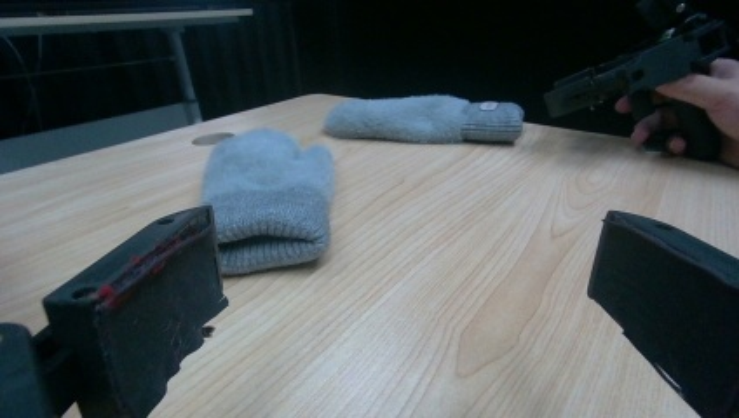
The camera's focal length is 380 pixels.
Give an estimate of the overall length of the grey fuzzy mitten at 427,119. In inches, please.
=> approx. 8.3 in
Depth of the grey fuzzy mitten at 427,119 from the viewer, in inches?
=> approx. 16.1 in
